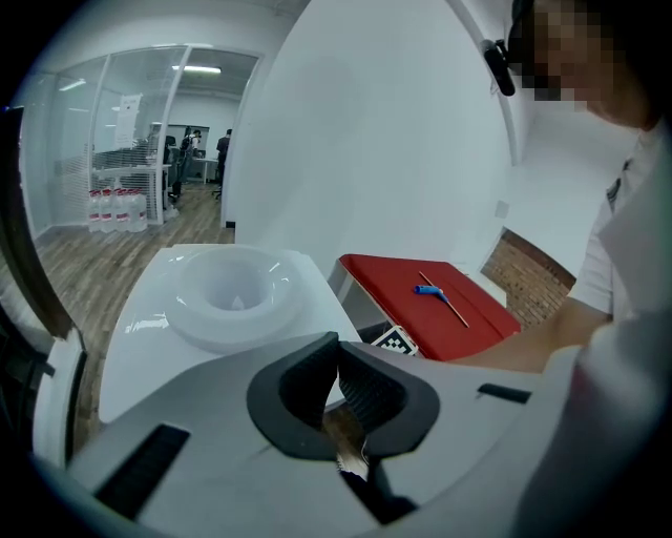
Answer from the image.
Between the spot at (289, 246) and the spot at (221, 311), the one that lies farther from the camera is the spot at (289, 246).
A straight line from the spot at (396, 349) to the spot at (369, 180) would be 49.4 centimeters long.
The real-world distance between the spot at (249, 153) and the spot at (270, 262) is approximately 28.1 centimeters.
